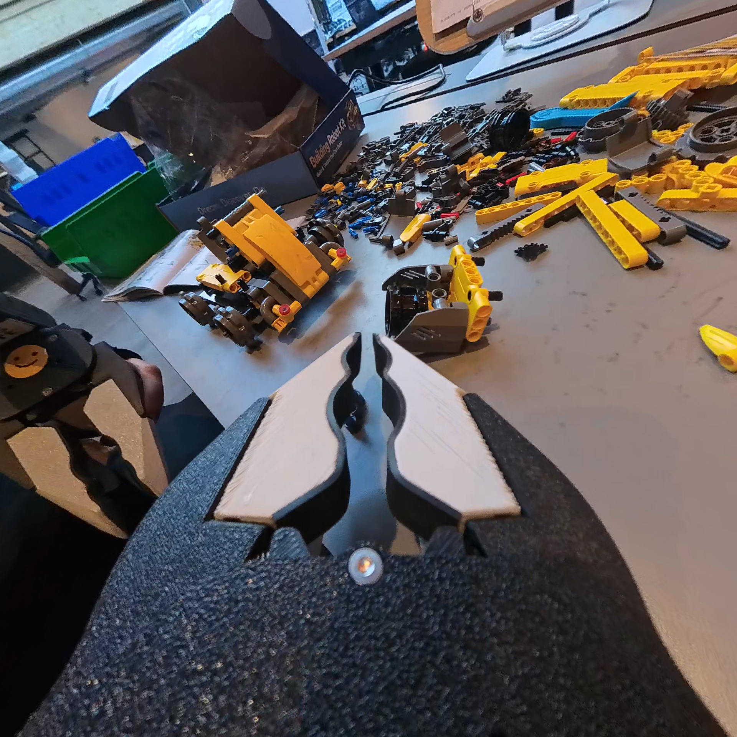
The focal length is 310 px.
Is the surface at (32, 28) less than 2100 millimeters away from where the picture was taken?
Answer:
Nope
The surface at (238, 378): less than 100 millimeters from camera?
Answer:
Nope
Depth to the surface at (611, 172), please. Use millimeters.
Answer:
Estimated at 203 millimeters.
